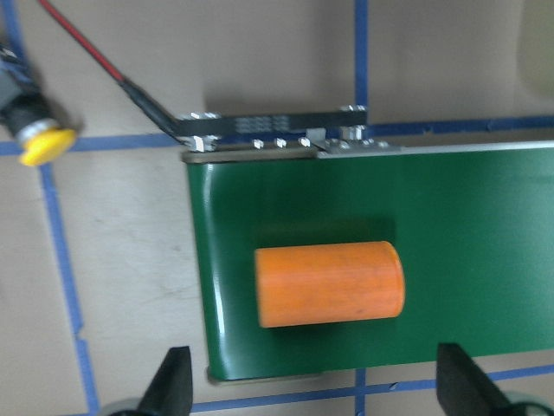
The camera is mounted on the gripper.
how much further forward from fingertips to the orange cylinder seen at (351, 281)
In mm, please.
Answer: 68 millimetres
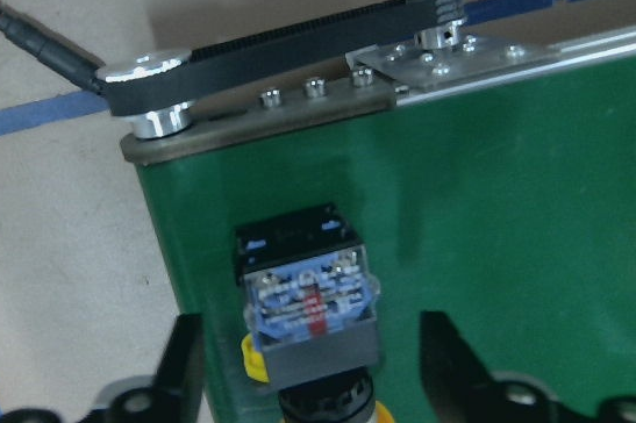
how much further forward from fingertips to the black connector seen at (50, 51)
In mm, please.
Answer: 53 millimetres
